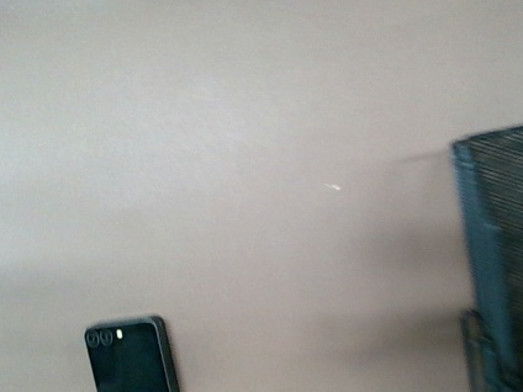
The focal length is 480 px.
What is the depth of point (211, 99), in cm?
39.0
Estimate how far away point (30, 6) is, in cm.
40.1
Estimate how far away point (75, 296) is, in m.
0.435
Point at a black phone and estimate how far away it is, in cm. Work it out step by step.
Position in the image: (130, 355)
Edge pixels: (92, 373), (172, 355)
Apparent span = √((172 − 92)² + (373 − 355)²) = 82 px
True span ≈ 7.7 cm
Depth = focal length × true span ÷ apparent span = 480 × 7.7 ÷ 82 = 45.1 cm
